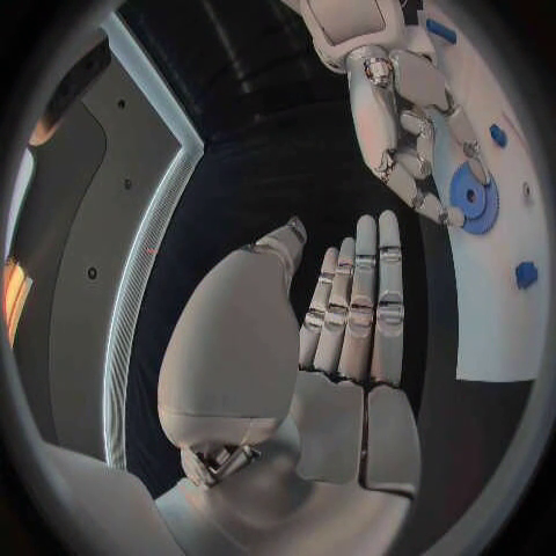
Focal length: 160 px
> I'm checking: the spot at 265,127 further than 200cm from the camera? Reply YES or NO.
NO
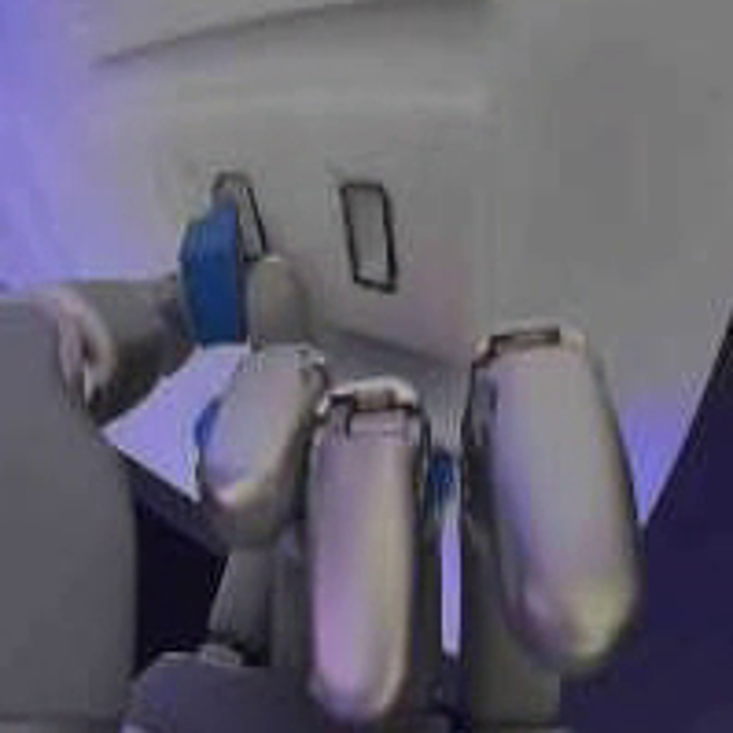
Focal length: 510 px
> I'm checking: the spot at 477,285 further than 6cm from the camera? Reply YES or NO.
YES
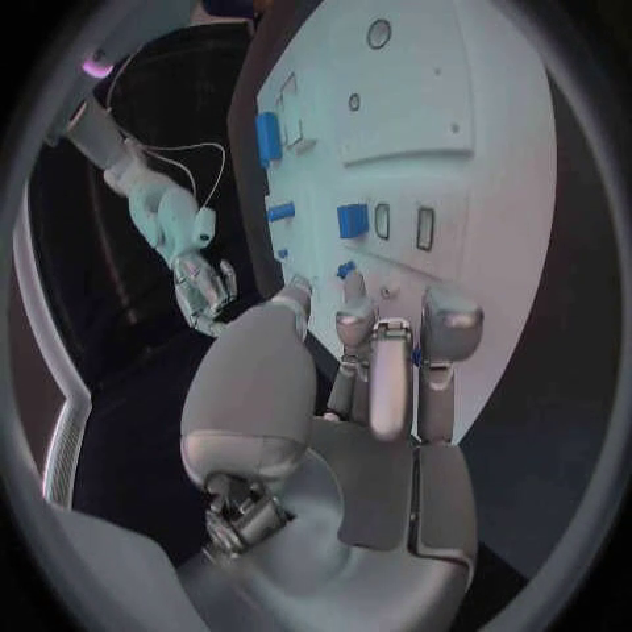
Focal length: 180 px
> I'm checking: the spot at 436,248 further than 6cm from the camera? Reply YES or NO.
YES
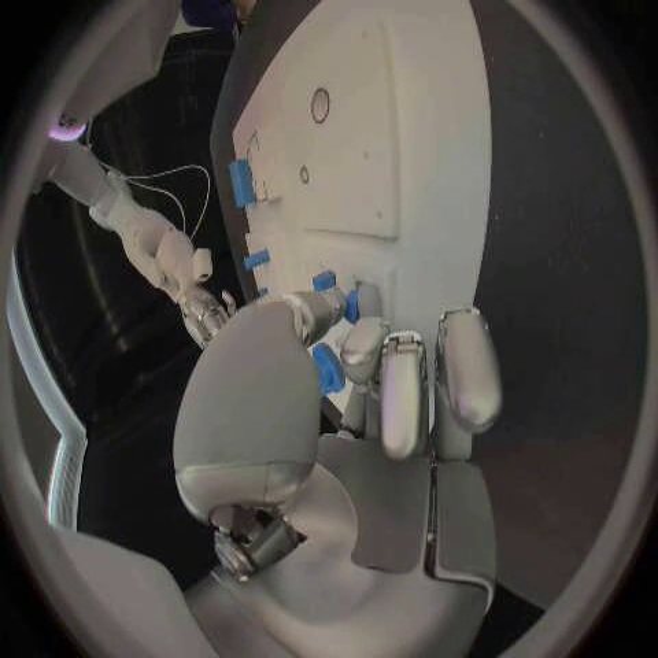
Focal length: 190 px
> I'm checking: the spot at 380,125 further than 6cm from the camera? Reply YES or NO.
YES
